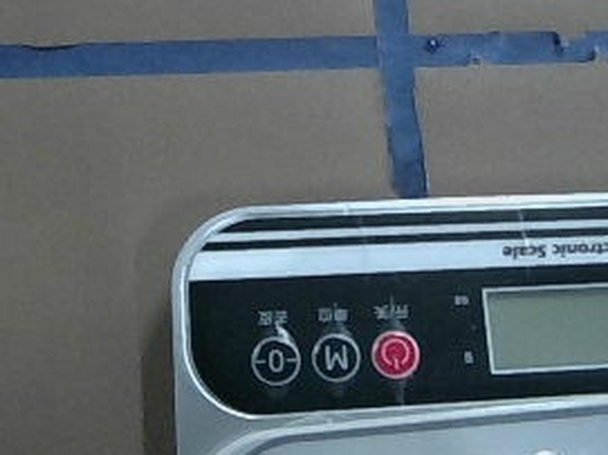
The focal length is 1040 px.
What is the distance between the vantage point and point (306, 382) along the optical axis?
248 millimetres

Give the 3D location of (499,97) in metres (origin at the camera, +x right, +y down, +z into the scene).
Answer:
(0.055, -0.037, 0.293)

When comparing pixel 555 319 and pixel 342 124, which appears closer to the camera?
pixel 555 319

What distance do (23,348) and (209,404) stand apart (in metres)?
0.052

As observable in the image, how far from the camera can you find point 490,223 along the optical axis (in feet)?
0.863

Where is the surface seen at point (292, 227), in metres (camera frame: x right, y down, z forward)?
(-0.003, 0.000, 0.258)

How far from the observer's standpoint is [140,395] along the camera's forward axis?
0.862ft

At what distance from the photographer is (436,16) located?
0.972 feet

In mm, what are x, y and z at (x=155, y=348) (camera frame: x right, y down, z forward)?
(-38, 31, 266)

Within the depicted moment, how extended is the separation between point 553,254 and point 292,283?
6.7cm

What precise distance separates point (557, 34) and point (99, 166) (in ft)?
0.442

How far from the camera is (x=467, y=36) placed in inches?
11.64

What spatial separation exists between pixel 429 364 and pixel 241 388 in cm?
4.6

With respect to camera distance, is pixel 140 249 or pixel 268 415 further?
pixel 140 249

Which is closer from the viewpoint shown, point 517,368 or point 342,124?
point 517,368

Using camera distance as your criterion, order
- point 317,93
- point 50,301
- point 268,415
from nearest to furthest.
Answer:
point 268,415 < point 50,301 < point 317,93

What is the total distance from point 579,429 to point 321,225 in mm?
79

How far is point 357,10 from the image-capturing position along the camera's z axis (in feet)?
0.965

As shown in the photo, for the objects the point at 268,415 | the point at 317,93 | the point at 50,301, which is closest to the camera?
the point at 268,415

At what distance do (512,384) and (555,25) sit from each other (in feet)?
0.360

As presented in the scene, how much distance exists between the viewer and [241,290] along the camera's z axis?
9.92 inches

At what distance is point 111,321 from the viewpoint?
26.6 centimetres

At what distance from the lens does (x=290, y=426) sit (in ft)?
0.800
